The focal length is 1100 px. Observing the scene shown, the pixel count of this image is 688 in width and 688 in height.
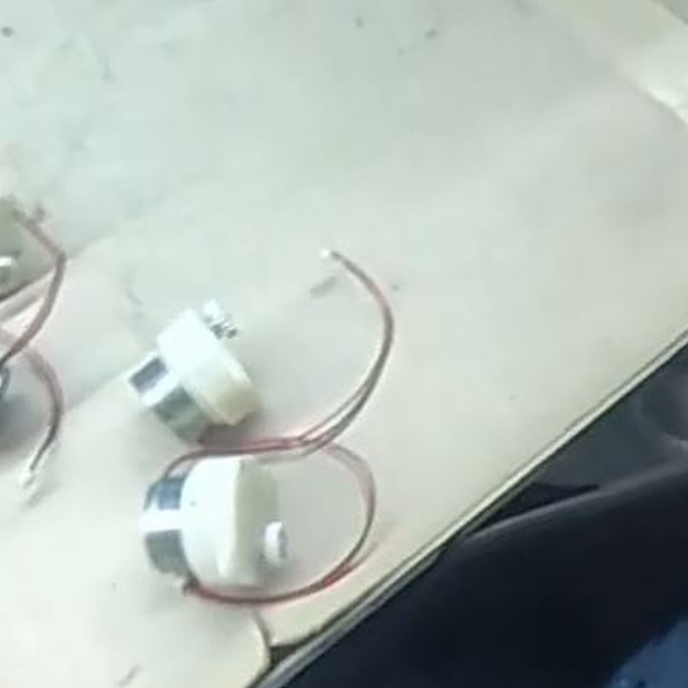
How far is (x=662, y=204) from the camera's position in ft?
1.132

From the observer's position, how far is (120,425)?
300mm

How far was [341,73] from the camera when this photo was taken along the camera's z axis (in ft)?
1.194

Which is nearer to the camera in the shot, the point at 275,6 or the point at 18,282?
the point at 18,282

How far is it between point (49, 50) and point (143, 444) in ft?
0.482

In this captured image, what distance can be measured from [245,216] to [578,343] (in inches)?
4.16

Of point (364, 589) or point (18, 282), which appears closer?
point (364, 589)

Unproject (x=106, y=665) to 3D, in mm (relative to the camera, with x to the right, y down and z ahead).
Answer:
(-59, 80, 269)

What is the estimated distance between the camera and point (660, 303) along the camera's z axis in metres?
0.328

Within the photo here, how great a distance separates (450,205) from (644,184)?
6.1cm

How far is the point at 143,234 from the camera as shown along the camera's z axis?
0.328 m

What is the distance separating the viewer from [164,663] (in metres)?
0.269

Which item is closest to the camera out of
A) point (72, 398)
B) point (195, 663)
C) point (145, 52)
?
point (195, 663)

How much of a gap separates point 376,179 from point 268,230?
0.132 ft

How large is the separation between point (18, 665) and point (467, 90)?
22.4cm

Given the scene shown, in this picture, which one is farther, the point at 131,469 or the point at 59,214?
the point at 59,214

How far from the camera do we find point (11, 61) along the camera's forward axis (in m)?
0.359

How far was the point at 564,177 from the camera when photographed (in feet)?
1.136

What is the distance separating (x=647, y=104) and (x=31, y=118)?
197 mm

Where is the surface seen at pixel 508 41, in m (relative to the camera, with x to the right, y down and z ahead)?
(0.054, -0.100, 0.369)

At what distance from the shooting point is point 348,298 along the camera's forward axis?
0.322m

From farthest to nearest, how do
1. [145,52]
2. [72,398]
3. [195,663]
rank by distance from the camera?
[145,52], [72,398], [195,663]

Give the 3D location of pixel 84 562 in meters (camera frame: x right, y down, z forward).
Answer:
(-0.067, 0.056, 0.279)
